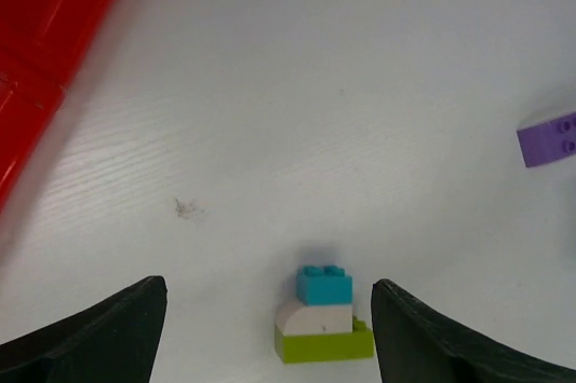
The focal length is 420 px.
Which of these is nearer to the robot's fingertips: the purple lego at (567, 135) or the red tray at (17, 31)? Answer in JSON. -> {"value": "red tray"}
